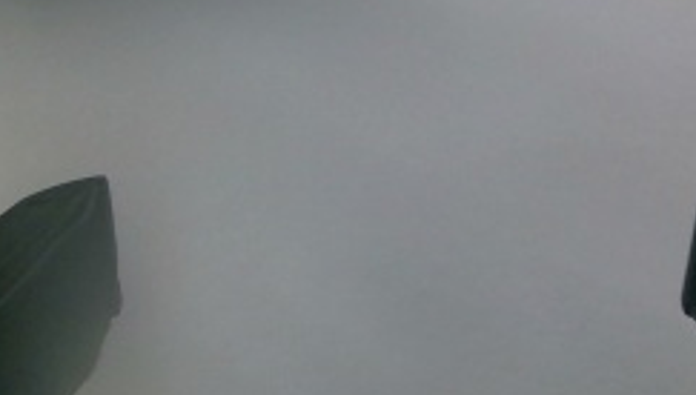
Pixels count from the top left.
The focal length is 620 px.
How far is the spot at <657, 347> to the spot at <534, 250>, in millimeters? 44
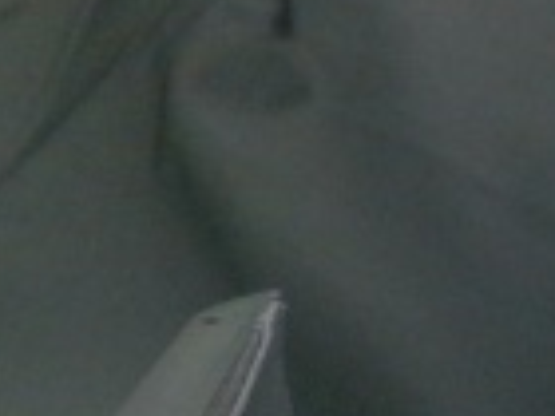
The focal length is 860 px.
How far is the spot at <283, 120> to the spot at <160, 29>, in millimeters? 47
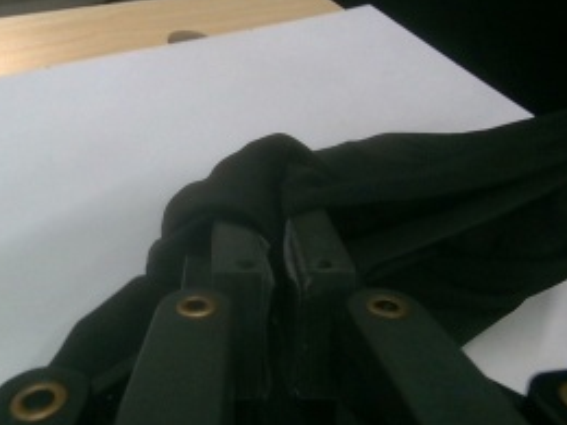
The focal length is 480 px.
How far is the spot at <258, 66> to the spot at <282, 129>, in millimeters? 79
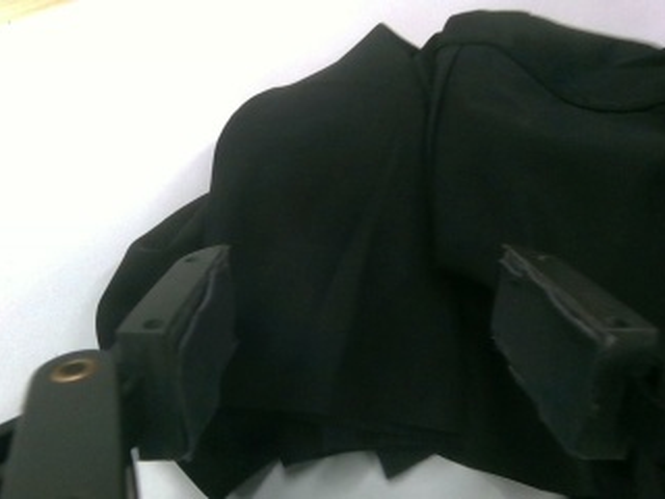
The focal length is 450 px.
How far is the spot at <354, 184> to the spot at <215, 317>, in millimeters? 106
